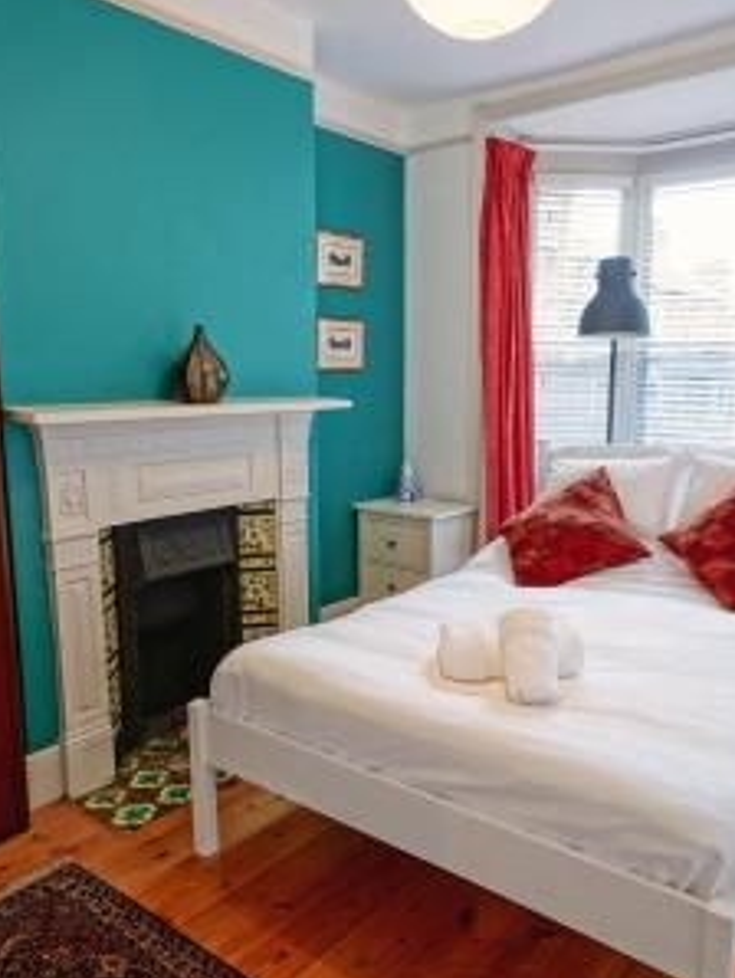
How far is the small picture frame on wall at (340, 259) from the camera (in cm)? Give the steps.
Edges: (340, 232), (340, 288)
Real size: about 27.2 cm
Size in pixels = 288 - 232 = 56 px
Focal length: about 770 px
Distance from the camera = focal length * real size / size in pixels = 770 * 27.2 / 56 = 374.0 cm
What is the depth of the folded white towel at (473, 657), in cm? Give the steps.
Edges: (435, 654), (502, 654)
Real size: about 16.3 cm
Size in pixels = 502 - 435 = 67 px
Distance from the camera = focal length * real size / size in pixels = 770 * 16.3 / 67 = 187.3 cm
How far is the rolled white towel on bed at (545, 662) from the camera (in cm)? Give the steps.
Edges: (540, 608), (540, 706)
Real size: about 23.1 cm
Size in pixels = 706 - 608 = 98 px
Distance from the camera = focal length * real size / size in pixels = 770 * 23.1 / 98 = 181.5 cm
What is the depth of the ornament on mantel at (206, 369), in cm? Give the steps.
Edges: (200, 324), (200, 404)
Real size: about 28.1 cm
Size in pixels = 404 - 324 = 80 px
Distance from the camera = focal length * real size / size in pixels = 770 * 28.1 / 80 = 270.5 cm
